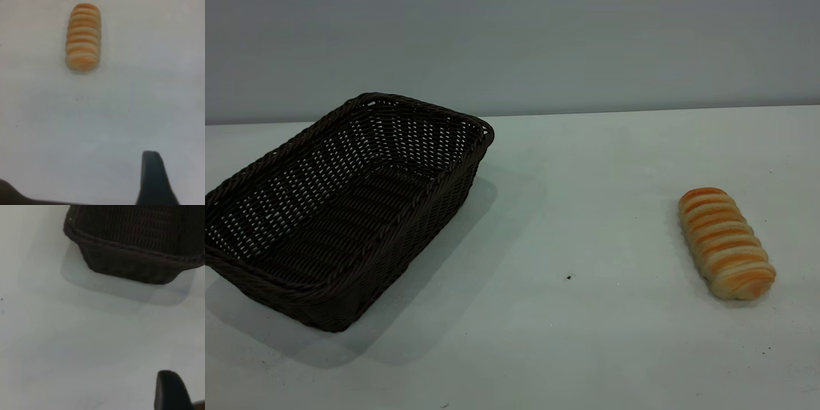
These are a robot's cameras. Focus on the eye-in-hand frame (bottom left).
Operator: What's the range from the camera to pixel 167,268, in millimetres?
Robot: 432mm
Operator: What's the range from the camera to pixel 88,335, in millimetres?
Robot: 470mm
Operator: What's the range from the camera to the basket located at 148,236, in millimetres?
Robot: 537mm
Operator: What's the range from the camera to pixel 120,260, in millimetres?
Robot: 441mm
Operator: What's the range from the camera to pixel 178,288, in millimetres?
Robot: 509mm
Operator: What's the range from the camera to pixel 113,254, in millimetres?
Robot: 418mm
